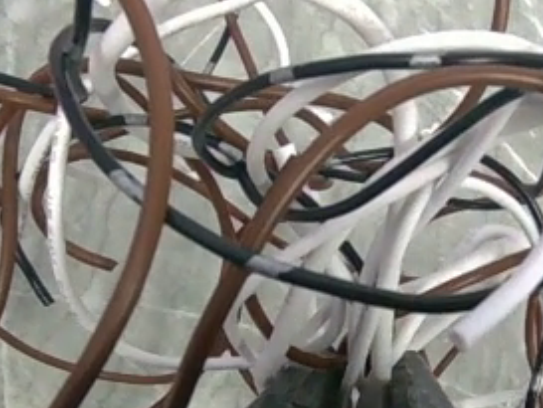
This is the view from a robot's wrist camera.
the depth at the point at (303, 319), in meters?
about 0.132m
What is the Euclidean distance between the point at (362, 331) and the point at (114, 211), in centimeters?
about 10.2cm
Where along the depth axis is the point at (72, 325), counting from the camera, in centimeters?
about 20.1cm
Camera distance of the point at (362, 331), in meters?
about 0.129m
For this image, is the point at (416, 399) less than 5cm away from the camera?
no
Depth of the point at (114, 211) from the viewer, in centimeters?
about 21.5cm
